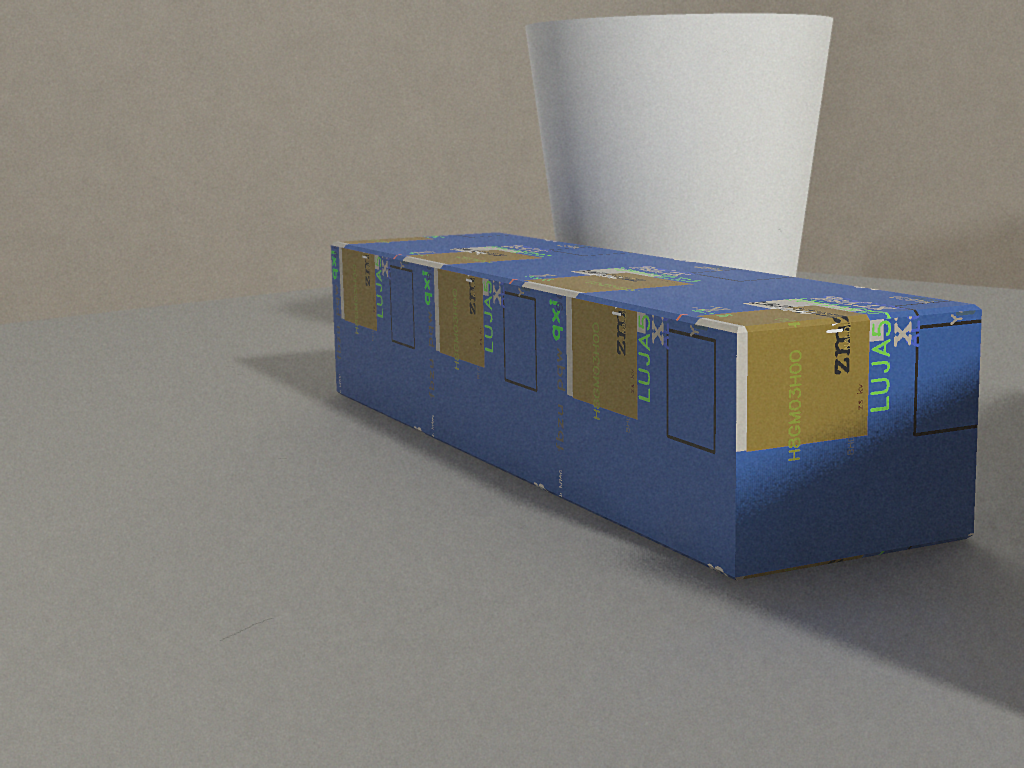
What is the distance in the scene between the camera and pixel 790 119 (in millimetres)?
359

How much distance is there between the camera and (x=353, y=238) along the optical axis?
294.5cm

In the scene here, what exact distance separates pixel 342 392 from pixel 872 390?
0.571ft

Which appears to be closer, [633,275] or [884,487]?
[884,487]

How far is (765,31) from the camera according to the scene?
1.140 feet

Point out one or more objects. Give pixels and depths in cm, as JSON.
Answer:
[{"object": "cup", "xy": [681, 132], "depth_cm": 35.1}]

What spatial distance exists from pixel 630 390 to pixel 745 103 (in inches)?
5.03

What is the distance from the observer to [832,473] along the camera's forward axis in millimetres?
229

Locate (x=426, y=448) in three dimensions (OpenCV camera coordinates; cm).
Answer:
(-1.8, 1.3, 31.7)

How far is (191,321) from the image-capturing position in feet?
1.694

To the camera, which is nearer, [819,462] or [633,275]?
[819,462]

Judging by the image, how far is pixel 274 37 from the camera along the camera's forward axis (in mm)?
2847

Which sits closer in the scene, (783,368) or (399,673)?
(399,673)

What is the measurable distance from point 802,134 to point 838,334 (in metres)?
0.150

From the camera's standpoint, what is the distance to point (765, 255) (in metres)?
0.366

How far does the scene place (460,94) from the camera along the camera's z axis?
115.96 inches

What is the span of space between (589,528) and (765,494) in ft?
0.131

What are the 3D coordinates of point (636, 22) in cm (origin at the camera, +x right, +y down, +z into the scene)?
(2.8, -8.2, 34.5)
